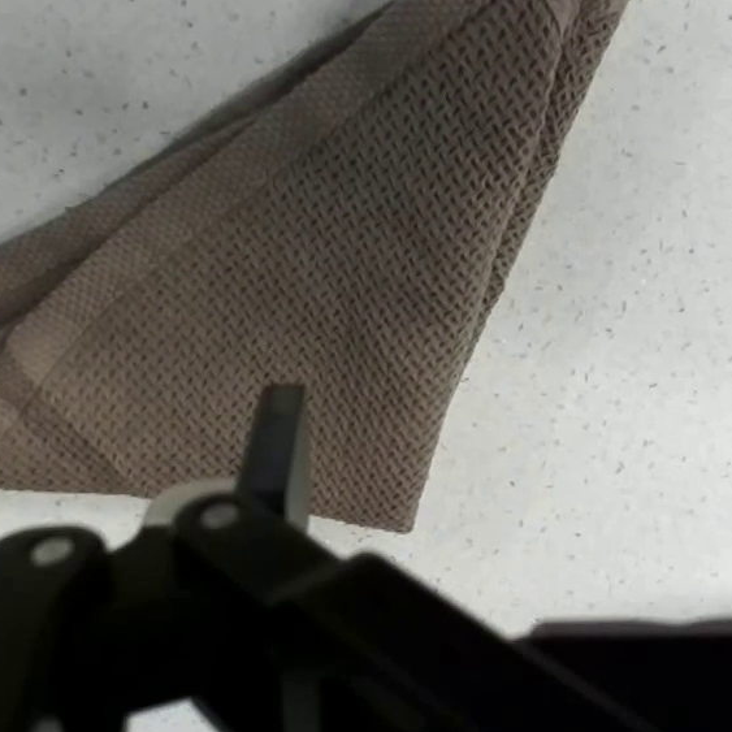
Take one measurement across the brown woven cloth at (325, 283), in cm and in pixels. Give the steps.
Physical size ~ 14.2 cm
Opposite edges: (219, 112), (432, 453)
Apparent size = sqrt((432 - 219)**2 + (453 - 112)**2) = 402 px
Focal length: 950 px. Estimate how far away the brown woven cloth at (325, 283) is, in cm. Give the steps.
Distance from the camera = focal length * physical size / apparent size = 950 * 14.2 / 402 = 33.6 cm
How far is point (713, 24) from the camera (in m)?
0.316
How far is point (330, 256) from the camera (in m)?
0.326
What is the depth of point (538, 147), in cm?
31.2
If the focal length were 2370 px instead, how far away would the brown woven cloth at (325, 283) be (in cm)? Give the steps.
Distance from the camera = focal length * physical size / apparent size = 2370 * 14.2 / 402 = 83.7 cm
